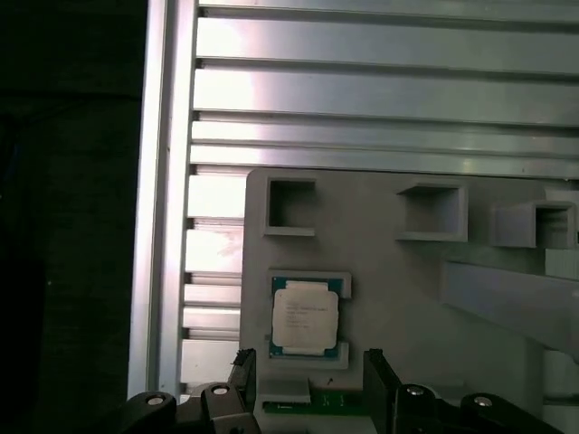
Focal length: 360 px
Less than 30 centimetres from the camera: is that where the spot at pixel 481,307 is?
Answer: Yes.
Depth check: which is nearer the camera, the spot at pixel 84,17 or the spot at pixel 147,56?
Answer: spot at pixel 147,56
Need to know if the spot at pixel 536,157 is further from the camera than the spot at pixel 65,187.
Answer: No.
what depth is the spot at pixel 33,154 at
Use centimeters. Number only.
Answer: 109.8
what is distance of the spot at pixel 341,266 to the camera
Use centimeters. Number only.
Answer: 25.5
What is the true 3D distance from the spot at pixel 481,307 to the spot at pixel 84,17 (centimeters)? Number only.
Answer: 135.3
